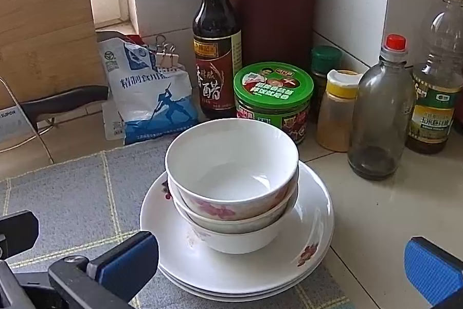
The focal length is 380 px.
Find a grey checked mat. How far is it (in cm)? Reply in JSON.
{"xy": [38, 186], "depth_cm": 43.1}
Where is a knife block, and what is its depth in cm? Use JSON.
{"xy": [274, 1], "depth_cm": 50.8}
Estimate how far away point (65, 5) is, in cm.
45.1
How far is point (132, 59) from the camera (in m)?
0.518
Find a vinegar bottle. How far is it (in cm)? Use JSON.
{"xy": [216, 37], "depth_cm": 49.4}
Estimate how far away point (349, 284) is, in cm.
33.8
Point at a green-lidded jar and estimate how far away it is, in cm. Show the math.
Pixel: (273, 100)
Edge pixels: (234, 94), (308, 106)
Span in pixels = √((308 − 234)² + (106 − 94)²) = 75 px
Real span ≈ 9.6 cm
Depth = focal length × real span / span in pixels = 380 × 9.6 / 75 = 48.6 cm
